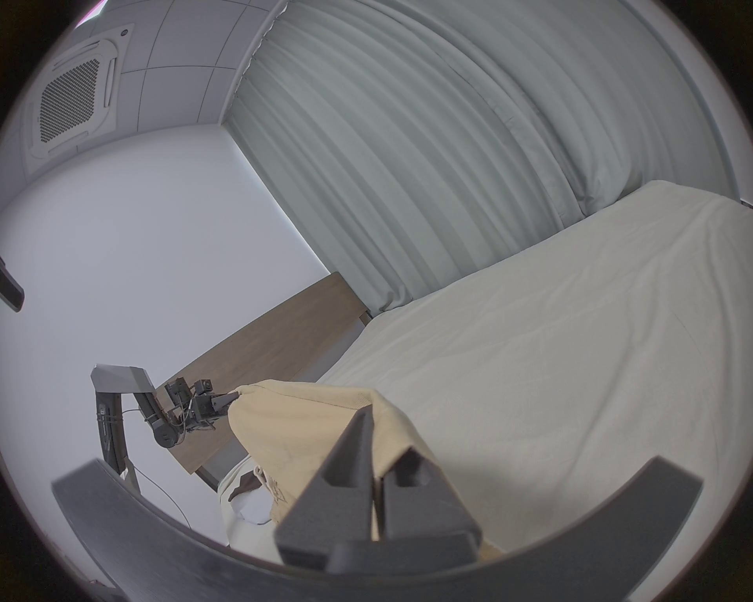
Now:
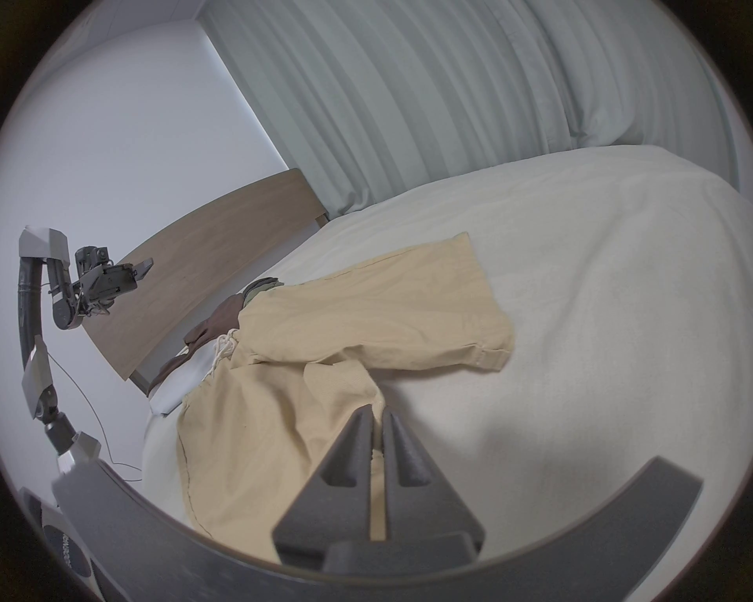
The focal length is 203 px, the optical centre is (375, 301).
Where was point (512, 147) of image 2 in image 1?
[529, 229]
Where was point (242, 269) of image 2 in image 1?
[300, 374]
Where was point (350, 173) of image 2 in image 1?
[386, 274]
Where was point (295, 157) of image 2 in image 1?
[333, 261]
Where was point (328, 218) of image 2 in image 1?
[371, 315]
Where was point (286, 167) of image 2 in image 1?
[327, 272]
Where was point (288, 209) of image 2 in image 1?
[334, 312]
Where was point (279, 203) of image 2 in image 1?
[326, 307]
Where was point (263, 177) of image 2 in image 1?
[308, 283]
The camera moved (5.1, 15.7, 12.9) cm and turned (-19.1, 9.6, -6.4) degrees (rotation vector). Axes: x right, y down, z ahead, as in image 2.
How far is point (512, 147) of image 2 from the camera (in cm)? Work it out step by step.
Match in image 1: (529, 229)
Lens distortion: too large to triangulate
Estimated depth ≈ 69.5 cm
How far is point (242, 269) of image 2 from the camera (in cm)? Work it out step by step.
Match in image 1: (300, 374)
Lens distortion: too large to triangulate
Estimated depth ≈ 94.4 cm
